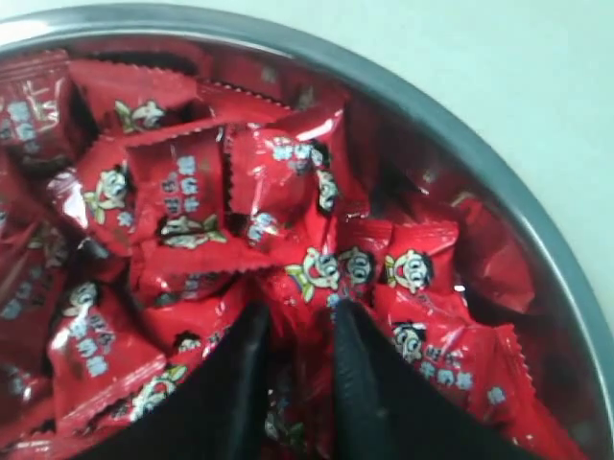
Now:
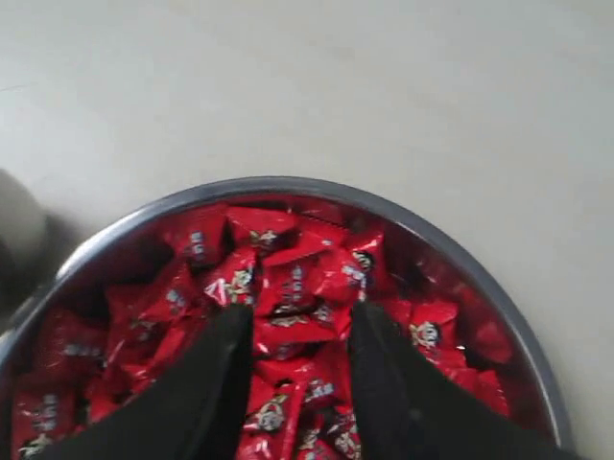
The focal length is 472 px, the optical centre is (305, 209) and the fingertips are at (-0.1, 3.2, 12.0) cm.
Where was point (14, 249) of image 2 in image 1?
out of view
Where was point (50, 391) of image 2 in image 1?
out of view
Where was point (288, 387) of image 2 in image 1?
[191, 347]
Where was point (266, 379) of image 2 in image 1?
[156, 338]
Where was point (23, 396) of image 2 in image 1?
out of view
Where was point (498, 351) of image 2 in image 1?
[519, 295]
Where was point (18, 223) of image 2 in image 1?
out of view
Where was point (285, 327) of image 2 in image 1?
[188, 249]
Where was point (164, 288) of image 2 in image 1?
out of view
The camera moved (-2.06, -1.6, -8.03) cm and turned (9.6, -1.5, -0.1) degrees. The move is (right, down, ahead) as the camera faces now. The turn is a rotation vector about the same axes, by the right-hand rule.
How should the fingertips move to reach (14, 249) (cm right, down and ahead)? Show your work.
Same point in image 1: out of view, so can't triangulate
Depth: about 18.5 cm
Right of the camera = (x - centre x) * depth / focal length = (14 - 305) * 18.5 / 472 = -11.4 cm
Down from the camera = (y - centre y) * depth / focal length = (249 - 209) * 18.5 / 472 = 1.6 cm
Offset = (right, down, depth) - fingertips = (-11.4, 1.6, 18.5) - (-0.1, 3.2, 12.0) = (-11.3, -1.6, 6.5) cm
If I closed now, would that point be between the fingertips? no
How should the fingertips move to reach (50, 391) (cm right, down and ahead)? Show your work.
Same point in image 1: out of view, so can't triangulate
Depth: about 18.4 cm
Right of the camera: about -9.8 cm
Down from the camera: about 7.0 cm
Offset = (right, down, depth) - fingertips = (-9.8, 7.0, 18.4) - (-0.1, 3.2, 12.0) = (-9.7, 3.8, 6.4) cm
If I closed now, would that point be between the fingertips? no
